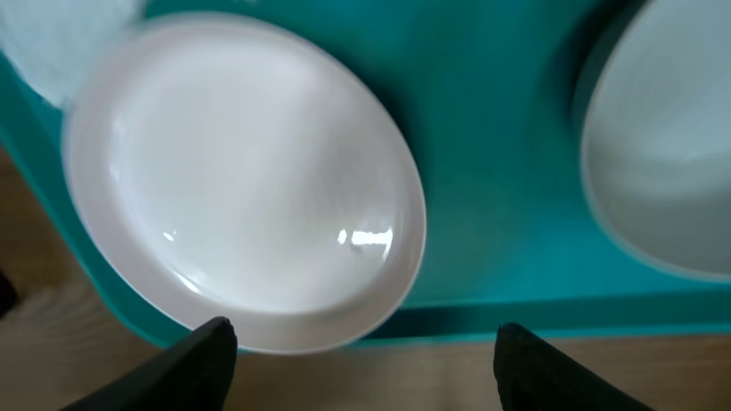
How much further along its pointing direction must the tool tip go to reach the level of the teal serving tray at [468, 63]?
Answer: About 10.1 cm.
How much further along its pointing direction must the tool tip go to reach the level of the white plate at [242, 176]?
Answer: About 11.2 cm.
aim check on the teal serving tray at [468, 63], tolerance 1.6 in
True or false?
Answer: False.
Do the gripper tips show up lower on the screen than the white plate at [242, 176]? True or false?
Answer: True.
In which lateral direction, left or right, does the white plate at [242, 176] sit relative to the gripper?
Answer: Left.
